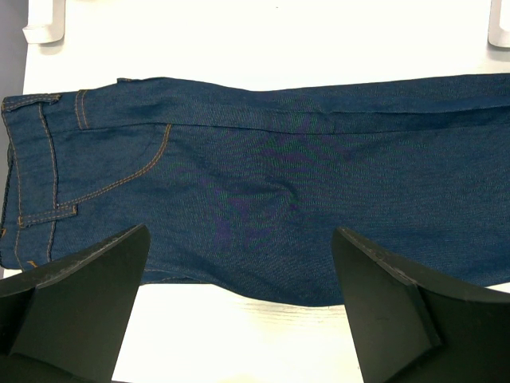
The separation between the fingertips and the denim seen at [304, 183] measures 7.0 inches.
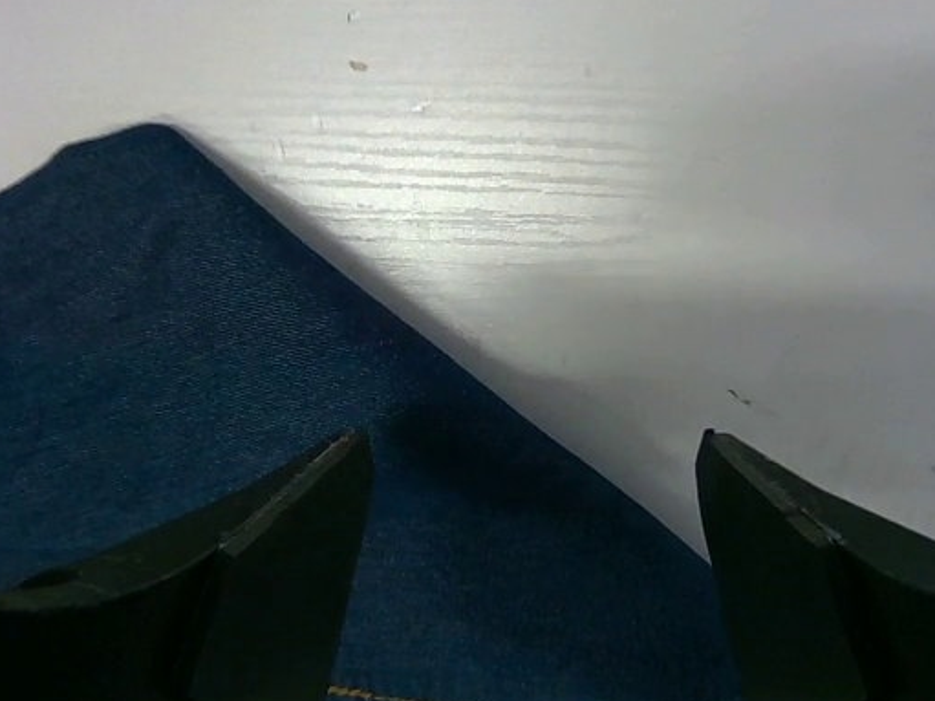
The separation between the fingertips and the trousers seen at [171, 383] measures 4.2 inches.
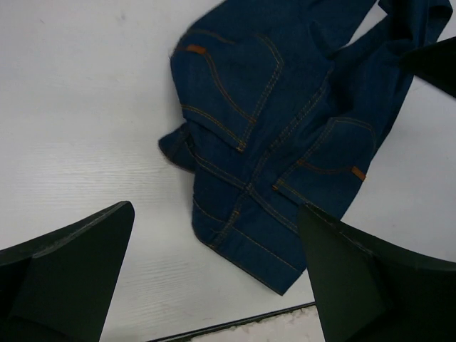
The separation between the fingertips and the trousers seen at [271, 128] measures 9.7 inches.
